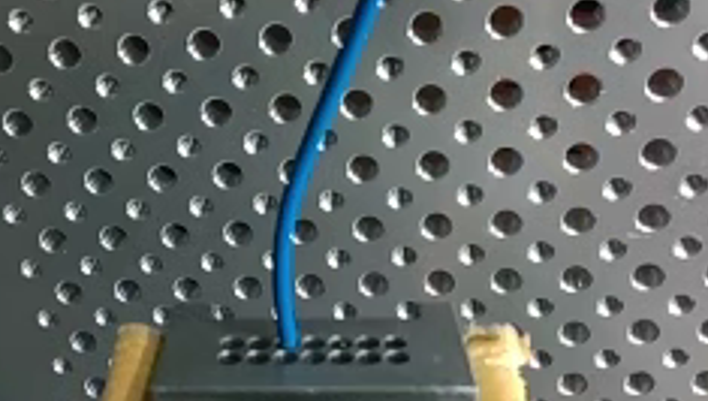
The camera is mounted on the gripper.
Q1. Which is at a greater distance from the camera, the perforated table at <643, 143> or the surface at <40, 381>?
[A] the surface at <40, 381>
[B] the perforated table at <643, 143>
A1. A

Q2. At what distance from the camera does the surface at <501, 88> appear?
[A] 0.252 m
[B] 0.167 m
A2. A

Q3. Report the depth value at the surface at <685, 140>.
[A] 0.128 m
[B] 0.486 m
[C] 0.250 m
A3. C

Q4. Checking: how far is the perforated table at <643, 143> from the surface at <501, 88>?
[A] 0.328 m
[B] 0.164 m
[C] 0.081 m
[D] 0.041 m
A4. D

